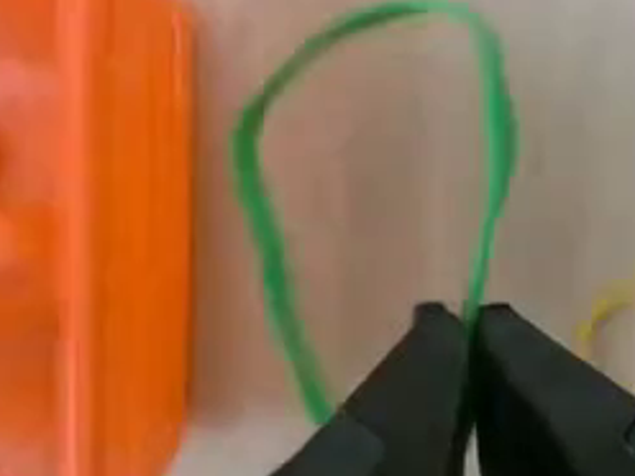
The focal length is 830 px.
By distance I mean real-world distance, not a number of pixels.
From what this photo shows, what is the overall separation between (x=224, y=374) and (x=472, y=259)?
0.179 ft

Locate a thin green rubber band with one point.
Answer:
(336,136)

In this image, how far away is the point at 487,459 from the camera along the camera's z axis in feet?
0.30

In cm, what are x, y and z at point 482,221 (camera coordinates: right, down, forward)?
(3.0, -0.3, 14.7)

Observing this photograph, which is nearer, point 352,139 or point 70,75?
point 70,75

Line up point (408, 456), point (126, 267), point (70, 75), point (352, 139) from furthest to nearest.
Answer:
1. point (352, 139)
2. point (126, 267)
3. point (70, 75)
4. point (408, 456)

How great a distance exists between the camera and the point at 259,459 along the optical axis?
168mm

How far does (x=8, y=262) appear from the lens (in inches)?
6.61

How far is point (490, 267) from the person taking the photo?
0.15 m

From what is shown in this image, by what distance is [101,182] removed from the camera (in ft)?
0.38

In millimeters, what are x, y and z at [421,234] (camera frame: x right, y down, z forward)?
(19, -1, 151)

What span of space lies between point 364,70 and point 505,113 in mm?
27

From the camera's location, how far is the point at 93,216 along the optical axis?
11.2 cm

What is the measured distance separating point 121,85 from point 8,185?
0.06m

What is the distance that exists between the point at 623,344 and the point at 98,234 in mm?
90

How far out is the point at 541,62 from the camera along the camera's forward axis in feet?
0.46

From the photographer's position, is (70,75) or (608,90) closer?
(70,75)

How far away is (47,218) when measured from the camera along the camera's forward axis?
0.17 meters
